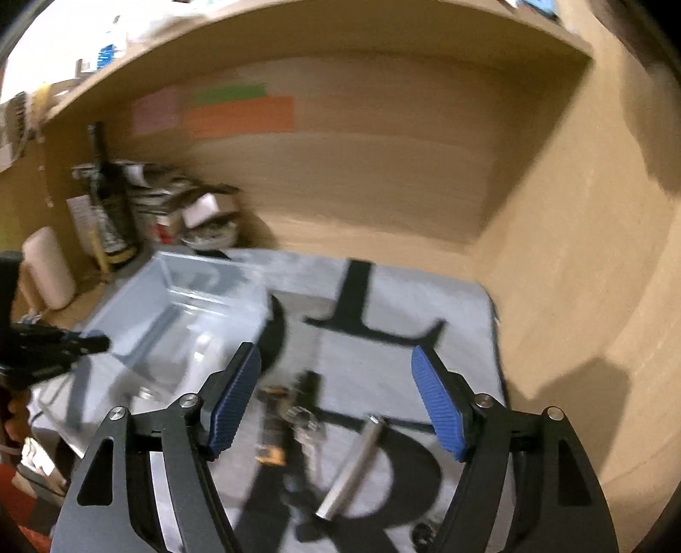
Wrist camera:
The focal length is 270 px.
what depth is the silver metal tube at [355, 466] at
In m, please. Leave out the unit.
0.178
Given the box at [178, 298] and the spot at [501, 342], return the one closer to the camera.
spot at [501, 342]
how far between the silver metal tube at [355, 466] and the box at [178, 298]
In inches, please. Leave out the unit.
12.1
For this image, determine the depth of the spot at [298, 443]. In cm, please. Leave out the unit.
19.3
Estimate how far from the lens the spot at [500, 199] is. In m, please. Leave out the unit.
0.314
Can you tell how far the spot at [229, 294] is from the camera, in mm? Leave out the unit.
311
